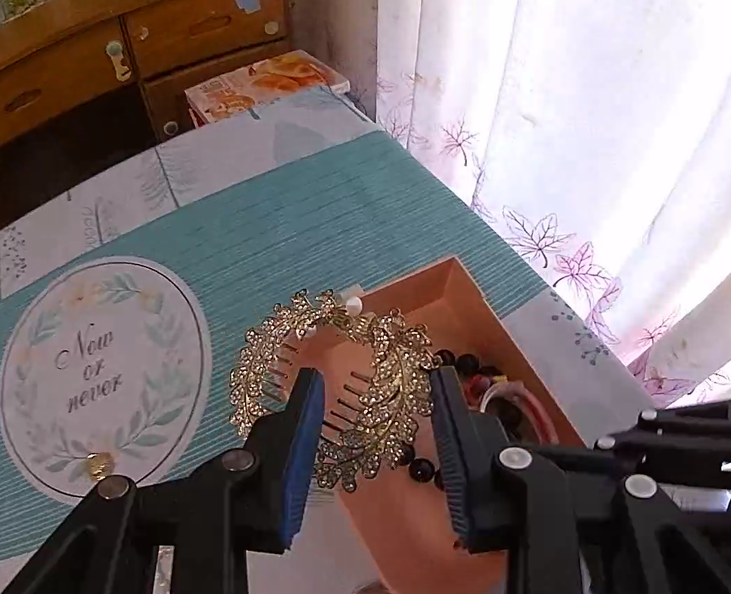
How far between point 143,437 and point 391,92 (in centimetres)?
61.8

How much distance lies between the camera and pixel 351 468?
0.445 ft

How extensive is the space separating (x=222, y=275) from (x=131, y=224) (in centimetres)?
11.5

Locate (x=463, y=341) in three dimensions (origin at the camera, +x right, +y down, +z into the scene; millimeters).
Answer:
(65, 30, 276)

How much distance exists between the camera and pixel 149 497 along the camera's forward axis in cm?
7.3

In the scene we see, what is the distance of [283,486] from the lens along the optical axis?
0.077 meters

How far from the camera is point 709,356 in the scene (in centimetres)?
26.6

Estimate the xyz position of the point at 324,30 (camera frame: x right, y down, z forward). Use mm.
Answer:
(-87, -534, 730)

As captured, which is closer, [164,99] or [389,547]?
[389,547]

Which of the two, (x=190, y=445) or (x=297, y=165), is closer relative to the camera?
(x=190, y=445)

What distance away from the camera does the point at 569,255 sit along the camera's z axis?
48.4cm

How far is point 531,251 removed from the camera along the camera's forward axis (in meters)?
0.502

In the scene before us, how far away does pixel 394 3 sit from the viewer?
509mm

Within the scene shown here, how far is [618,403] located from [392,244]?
20.7 centimetres

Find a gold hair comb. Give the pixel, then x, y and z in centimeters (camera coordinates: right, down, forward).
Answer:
(400, 388), at (1.1, 3.1, 13.9)

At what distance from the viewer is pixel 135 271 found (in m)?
0.305

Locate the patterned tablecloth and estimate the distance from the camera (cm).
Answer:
(224, 230), 33.0 cm

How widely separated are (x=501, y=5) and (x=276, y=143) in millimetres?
288

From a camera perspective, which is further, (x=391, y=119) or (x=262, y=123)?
(x=391, y=119)
